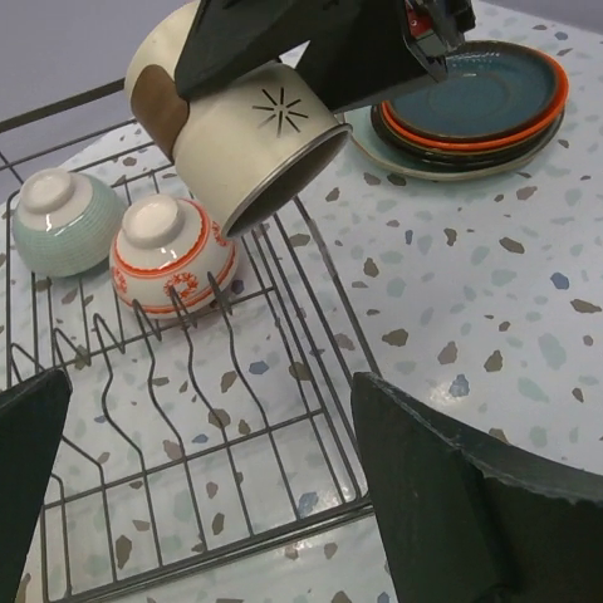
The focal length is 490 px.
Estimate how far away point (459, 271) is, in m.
0.39
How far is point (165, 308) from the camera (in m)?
0.39
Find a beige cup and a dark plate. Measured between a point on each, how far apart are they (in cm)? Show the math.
Beige cup: at (248, 145), depth: about 19.3 cm
Dark plate: at (501, 84), depth: about 43.7 cm
Gap across the image: about 27.2 cm
Depth gap = 43.7 - 19.3 = 24.4 cm
Total distance = sqrt(gap across the image^2 + depth gap^2) = sqrt(27.2^2 + 24.4^2) = 36.5 cm
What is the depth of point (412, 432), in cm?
10.0
